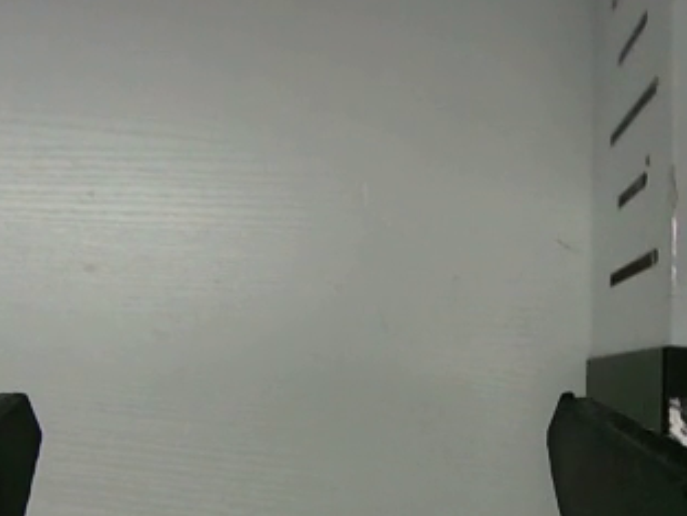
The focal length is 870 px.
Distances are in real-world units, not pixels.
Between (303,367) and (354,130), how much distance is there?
0.395ft

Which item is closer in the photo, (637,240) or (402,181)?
(637,240)

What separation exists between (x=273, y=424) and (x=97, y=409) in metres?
0.089

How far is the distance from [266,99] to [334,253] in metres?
0.086

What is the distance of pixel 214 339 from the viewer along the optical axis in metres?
0.425

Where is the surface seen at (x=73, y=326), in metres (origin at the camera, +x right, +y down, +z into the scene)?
(-0.137, 0.035, 0.430)

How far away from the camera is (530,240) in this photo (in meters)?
0.423

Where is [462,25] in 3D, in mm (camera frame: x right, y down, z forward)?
(58, -116, 441)

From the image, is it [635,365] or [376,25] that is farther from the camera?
[376,25]

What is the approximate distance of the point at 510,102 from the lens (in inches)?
17.07

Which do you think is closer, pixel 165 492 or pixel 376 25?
pixel 165 492

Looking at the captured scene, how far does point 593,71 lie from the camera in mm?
431

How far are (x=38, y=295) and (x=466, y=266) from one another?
0.708 feet

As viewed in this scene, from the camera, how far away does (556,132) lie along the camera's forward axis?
0.430m

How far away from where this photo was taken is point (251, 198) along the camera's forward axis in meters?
0.434

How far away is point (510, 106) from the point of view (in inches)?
17.06

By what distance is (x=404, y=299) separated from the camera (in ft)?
1.386

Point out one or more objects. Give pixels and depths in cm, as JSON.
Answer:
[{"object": "white container", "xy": [639, 77], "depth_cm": 34.2}]
